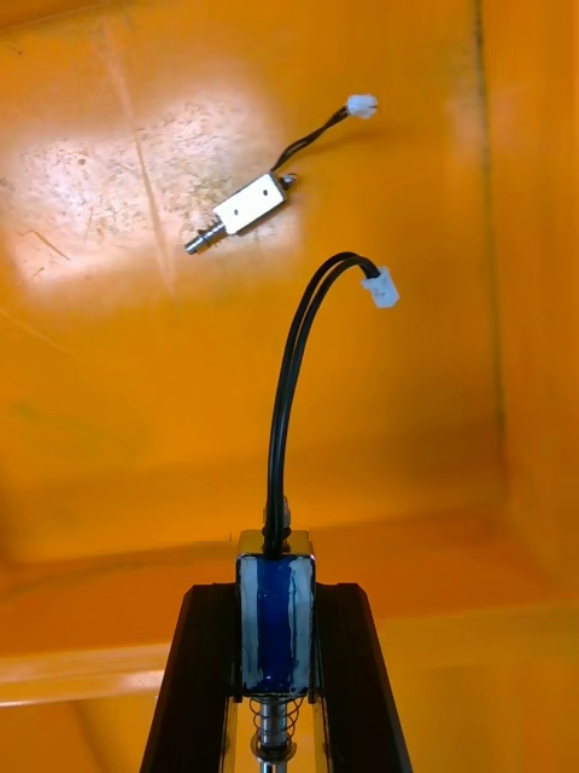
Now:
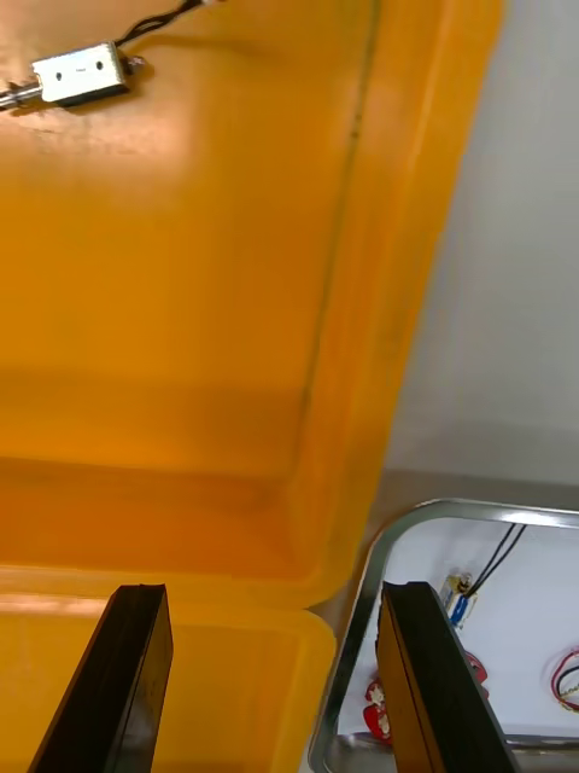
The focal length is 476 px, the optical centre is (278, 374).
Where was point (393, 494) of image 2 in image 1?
out of view
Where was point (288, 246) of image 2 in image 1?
[451, 284]
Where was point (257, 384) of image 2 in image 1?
[451, 417]
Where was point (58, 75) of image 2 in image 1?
[235, 211]
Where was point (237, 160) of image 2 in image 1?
[386, 225]
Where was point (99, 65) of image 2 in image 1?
[265, 192]
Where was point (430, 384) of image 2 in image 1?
out of view
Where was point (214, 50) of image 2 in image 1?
[346, 145]
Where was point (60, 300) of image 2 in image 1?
[262, 389]
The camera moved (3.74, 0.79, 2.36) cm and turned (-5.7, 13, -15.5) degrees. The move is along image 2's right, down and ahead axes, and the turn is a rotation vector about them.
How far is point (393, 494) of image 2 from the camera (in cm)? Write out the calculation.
Same point in image 1: out of view, so can't triangulate
Depth by eye: about 26.9 cm
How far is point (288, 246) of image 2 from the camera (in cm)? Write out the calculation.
Same point in image 1: (451, 284)
Lens distortion: small
Corrected for the turn = (451, 284) rotated by (5.7, -13, 15.5) degrees = (362, 275)
Disparity in x = 362 - 288 = 74 px
Pixels from centre = 362 - 278 = 84 px
Depth = (focal length * move right - pixels from centre * move ahead) / disparity = (476 * 3.74 - 84 * 2.36) / 74 = (1780.24 - 198.24) / 74 = 1582 / 74 = 21.4 cm
